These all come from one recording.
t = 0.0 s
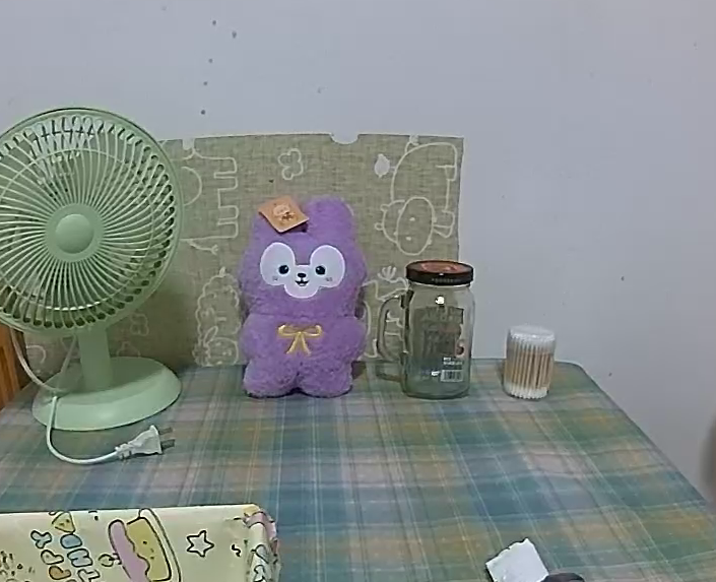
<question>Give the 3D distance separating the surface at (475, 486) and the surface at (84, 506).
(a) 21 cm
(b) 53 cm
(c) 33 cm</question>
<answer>(c)</answer>
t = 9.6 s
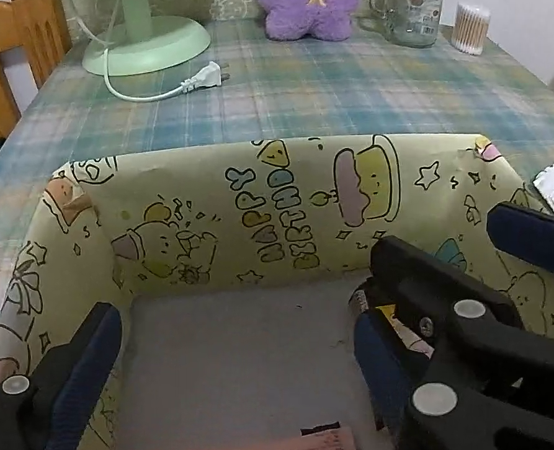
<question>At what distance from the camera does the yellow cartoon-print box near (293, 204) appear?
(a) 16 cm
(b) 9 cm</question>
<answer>(a)</answer>
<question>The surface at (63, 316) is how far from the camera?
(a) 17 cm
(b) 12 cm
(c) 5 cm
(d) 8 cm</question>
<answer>(b)</answer>
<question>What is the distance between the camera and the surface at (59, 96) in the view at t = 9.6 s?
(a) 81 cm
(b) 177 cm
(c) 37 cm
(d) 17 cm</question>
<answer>(c)</answer>
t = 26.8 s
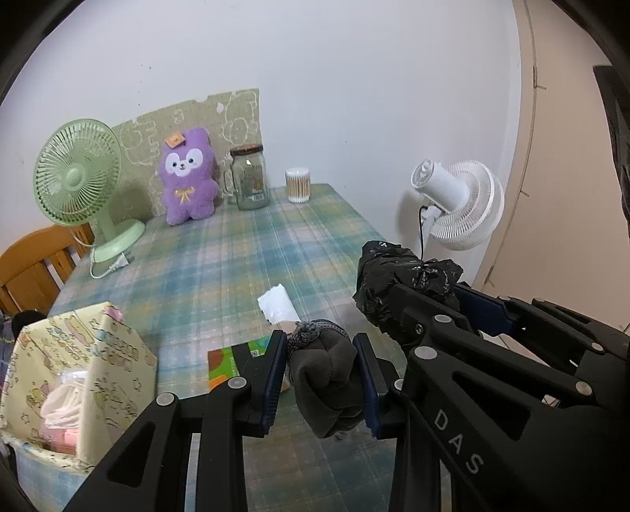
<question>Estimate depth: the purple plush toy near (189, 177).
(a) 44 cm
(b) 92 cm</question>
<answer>(a)</answer>
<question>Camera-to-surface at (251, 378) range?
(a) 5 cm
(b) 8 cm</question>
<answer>(b)</answer>
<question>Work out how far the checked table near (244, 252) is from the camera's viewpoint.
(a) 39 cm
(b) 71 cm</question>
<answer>(a)</answer>
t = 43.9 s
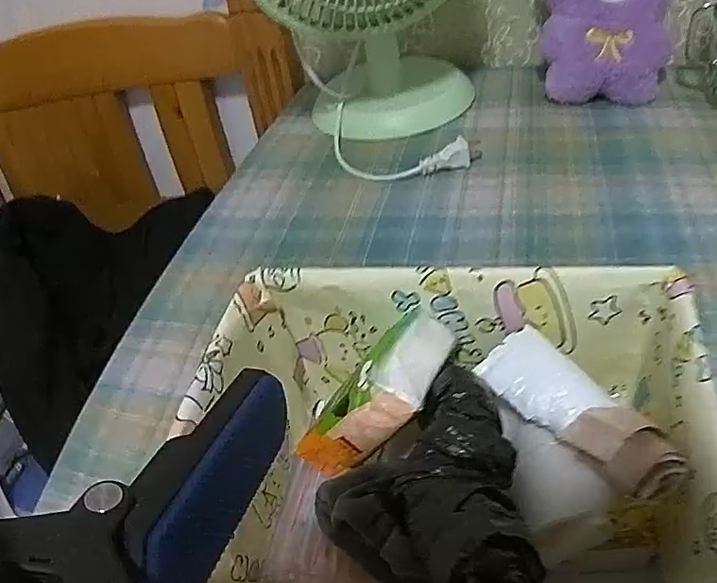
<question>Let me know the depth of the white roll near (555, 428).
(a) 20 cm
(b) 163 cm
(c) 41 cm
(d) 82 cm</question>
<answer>(a)</answer>
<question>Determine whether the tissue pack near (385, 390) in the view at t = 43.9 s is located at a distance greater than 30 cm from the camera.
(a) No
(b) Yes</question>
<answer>(a)</answer>
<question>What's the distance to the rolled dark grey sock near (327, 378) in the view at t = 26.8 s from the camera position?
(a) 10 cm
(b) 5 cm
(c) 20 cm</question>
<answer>(a)</answer>
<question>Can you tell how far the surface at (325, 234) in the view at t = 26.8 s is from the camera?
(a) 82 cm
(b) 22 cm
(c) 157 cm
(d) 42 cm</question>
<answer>(d)</answer>
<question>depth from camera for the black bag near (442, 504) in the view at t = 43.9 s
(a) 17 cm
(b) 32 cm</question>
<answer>(a)</answer>
